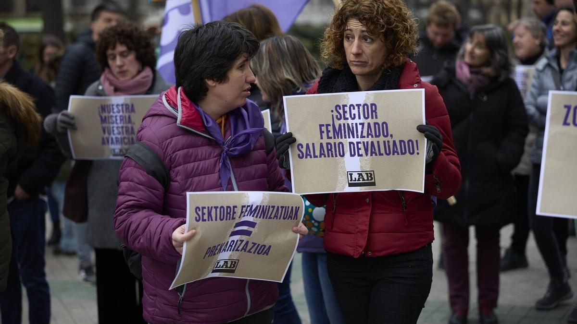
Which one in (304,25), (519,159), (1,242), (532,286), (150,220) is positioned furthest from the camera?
(304,25)

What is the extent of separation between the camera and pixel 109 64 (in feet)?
15.4

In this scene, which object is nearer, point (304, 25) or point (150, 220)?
point (150, 220)

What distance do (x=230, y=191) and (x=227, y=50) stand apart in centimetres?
55

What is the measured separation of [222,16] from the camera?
5273 mm

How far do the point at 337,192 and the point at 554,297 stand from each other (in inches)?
127

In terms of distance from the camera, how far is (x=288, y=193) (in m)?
2.85

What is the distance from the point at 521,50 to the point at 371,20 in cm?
419

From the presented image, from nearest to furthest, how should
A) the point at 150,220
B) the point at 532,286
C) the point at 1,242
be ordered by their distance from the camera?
the point at 150,220 → the point at 1,242 → the point at 532,286

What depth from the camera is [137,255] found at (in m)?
3.17

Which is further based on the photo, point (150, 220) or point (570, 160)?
point (570, 160)

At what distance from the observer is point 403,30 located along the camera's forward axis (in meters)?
3.15

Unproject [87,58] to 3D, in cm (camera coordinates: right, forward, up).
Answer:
(-153, 570, 79)

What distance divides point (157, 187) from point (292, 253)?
60 centimetres

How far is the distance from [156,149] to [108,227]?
1.78 m

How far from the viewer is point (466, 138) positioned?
5141 millimetres

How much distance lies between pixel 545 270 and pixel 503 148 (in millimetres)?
2205

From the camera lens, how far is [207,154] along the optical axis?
294cm

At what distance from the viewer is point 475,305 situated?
5.84m

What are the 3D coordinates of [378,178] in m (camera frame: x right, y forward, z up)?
(0.37, 3.06, -0.07)

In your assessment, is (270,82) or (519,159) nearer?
(270,82)

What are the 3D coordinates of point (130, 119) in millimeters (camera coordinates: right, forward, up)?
(-928, 4402, 252)

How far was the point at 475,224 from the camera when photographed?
16.9 feet
